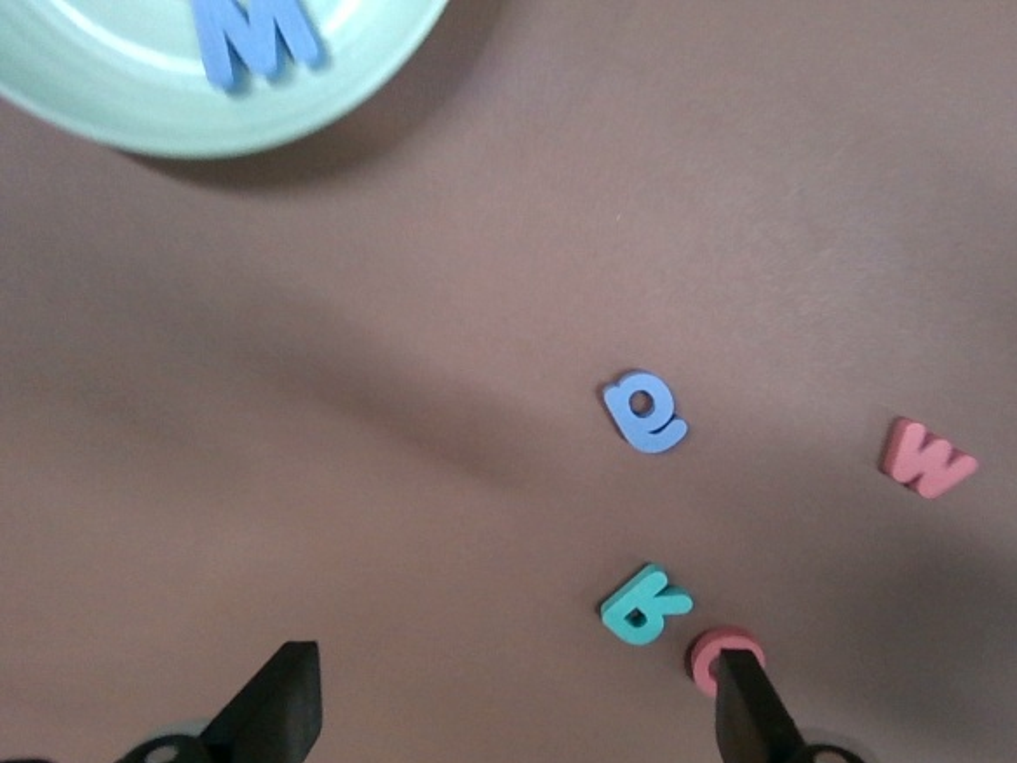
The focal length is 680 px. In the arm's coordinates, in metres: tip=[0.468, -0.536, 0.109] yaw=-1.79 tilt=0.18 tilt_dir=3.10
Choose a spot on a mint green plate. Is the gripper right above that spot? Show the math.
Mint green plate: pixel (107, 68)
Spot straight below the gripper: (527, 500)
Offset right in the image ≈ -0.134 m
Offset up in the image ≈ 0.161 m
Image right, in the arm's axes = (cos(yaw), sin(yaw)) = (cos(-1.79), sin(-1.79)) = (-0.217, -0.976)
Image up, in the arm's axes = (-sin(yaw), cos(yaw)) = (0.976, -0.217)
Move = offset right × image right + offset up × image up = -0.134 × (-0.217, -0.976) + 0.161 × (0.976, -0.217) = (0.186, 0.096) m
New position = tip + move = (0.468, -0.536) + (0.186, 0.096) = (0.654, -0.440) m
Distance to move = √(0.186² + 0.096²) = 0.209 m
Lined up (within 0.02 m)? 0.209 ≥ 0.02, so no
